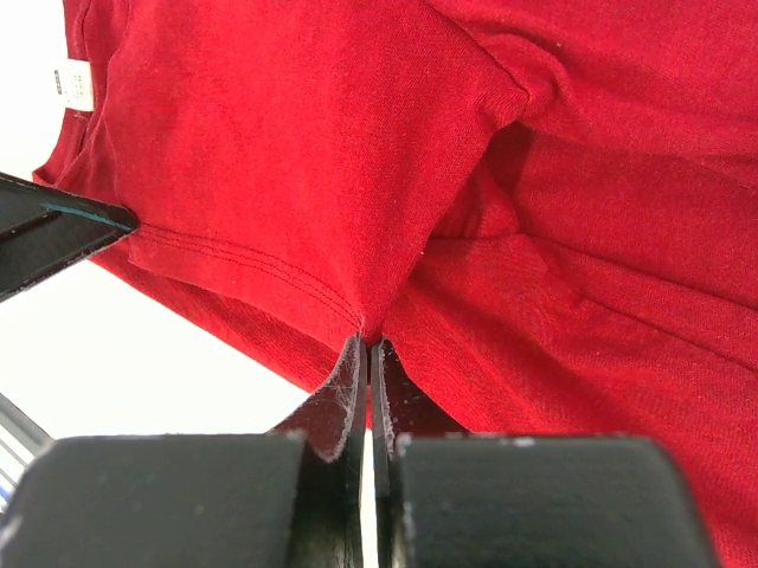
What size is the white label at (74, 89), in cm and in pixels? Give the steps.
Actual size ≈ 2.5 cm
Edges: (71, 59), (76, 109)
Size in the image = √((76 - 71)² + (109 - 59)²) = 50 px
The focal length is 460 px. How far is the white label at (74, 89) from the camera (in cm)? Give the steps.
Distance = focal length · actual size / size in the image = 460 · 2.5 / 50 = 23.0 cm
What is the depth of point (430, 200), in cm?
15.5
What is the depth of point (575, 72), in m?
0.145
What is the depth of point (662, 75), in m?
0.137
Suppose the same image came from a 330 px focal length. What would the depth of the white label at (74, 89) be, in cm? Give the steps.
Distance = focal length · actual size / size in the image = 330 · 2.5 / 50 = 16.5 cm
